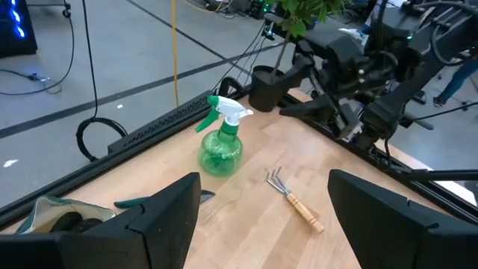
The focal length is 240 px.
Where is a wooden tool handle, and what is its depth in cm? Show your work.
Position in the image: (296, 202)
Edges: (288, 194), (322, 230)
Size in the image = √((322 - 288)² + (230 - 194)²) = 50 px
Actual size ≈ 9.3 cm
Depth = focal length · actual size / size in the image = 240 · 9.3 / 50 = 44.6 cm
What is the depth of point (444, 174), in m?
0.60
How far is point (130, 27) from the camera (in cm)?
289.8
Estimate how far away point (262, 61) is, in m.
3.28
